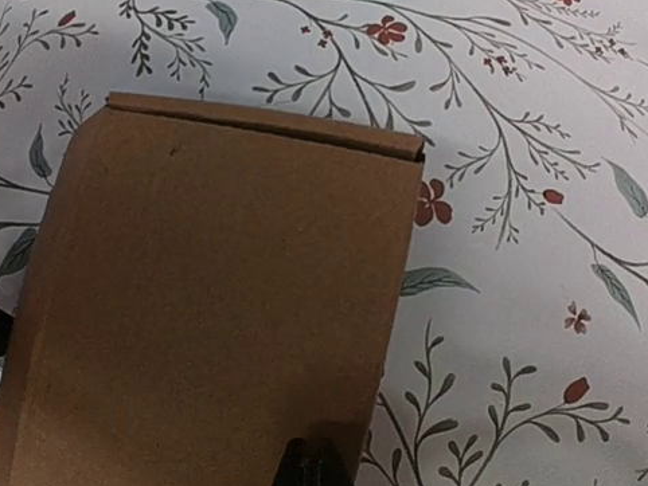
How far back from the lens is the paper box seen at 211,330 (mm)?
102 millimeters
What's the z-distance of the surface at 79,475 from the camera (mm)?
95 millimeters
Compute the depth of the surface at 405,101 in camera coordinates. Measure in mm.
166 millimeters
What's the depth to the surface at 391,24 (mm)?
172 millimeters
Would the surface at 403,253 be more than 200 millimeters from the camera in this shot? Answer yes or no.
no
